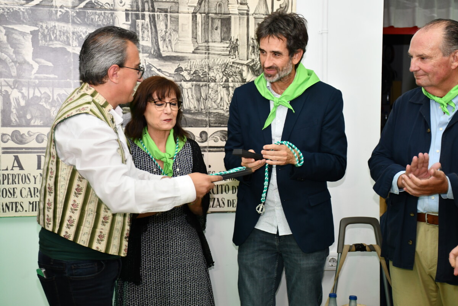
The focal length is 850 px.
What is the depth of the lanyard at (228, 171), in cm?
295.0
